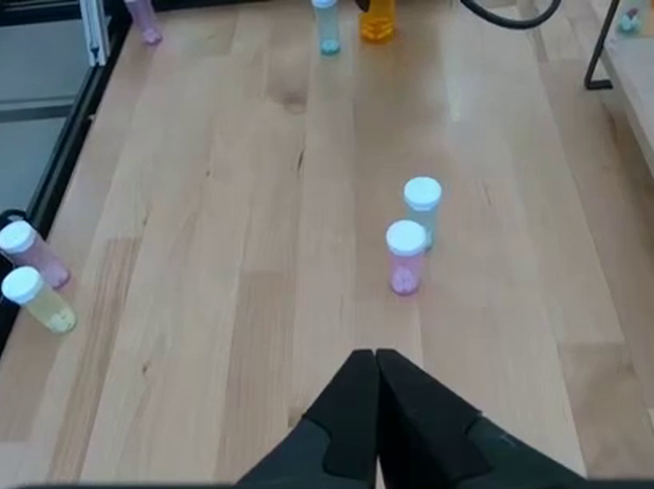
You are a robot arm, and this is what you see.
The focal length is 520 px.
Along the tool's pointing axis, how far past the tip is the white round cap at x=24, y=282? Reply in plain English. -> The remaining forward travel before the fingers are even with the white round cap at x=24, y=282 is 25 cm.
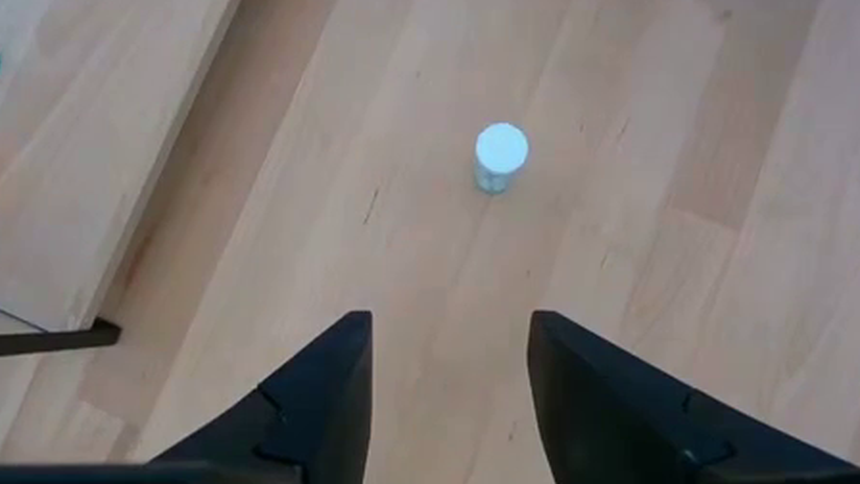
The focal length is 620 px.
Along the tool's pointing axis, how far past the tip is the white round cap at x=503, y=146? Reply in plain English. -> The remaining forward travel before the fingers are even with the white round cap at x=503, y=146 is 22 cm.
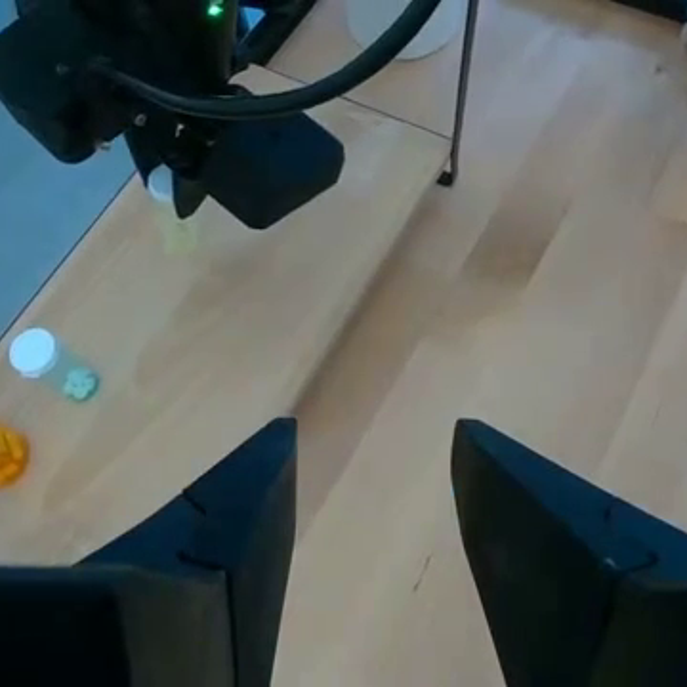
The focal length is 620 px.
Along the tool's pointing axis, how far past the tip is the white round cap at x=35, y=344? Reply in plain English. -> The remaining forward travel before the fingers are even with the white round cap at x=35, y=344 is 23 cm.
